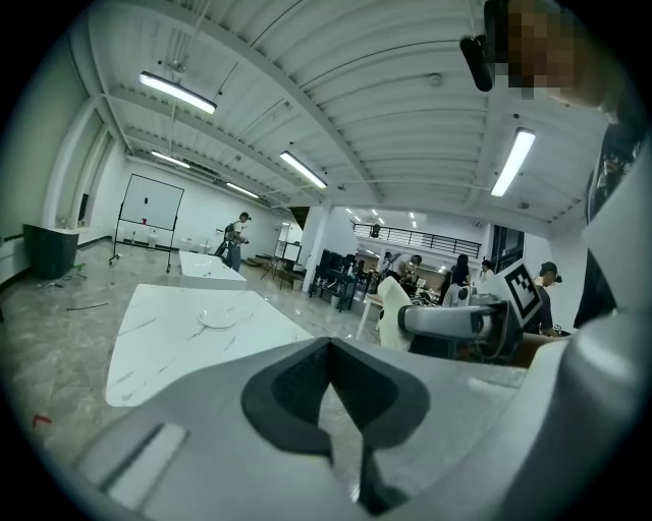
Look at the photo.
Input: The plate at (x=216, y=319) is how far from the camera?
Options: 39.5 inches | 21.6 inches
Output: 21.6 inches
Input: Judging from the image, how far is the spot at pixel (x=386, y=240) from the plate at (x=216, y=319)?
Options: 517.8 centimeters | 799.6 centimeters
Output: 517.8 centimeters
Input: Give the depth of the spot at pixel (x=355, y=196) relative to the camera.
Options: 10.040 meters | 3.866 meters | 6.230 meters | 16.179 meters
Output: 3.866 meters
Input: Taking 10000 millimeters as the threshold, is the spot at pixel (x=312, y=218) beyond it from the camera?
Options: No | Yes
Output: No
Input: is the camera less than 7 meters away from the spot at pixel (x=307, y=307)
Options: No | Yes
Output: Yes
